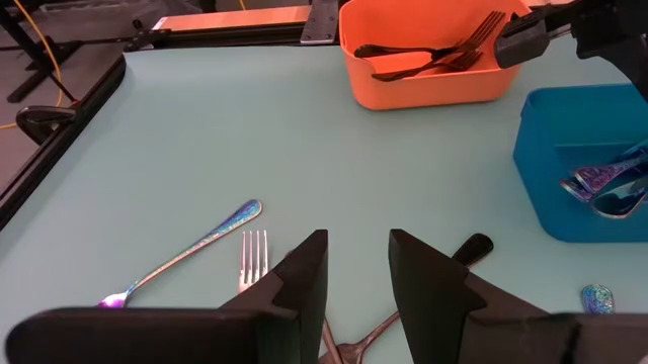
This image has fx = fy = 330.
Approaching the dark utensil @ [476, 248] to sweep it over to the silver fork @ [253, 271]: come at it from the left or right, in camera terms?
Right.

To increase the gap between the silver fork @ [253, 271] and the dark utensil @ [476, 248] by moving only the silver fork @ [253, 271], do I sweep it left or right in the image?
Left.

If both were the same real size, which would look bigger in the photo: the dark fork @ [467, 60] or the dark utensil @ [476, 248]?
The dark utensil.

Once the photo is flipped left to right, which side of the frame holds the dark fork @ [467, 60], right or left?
Left.

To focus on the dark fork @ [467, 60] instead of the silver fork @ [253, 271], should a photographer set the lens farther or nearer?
Farther.

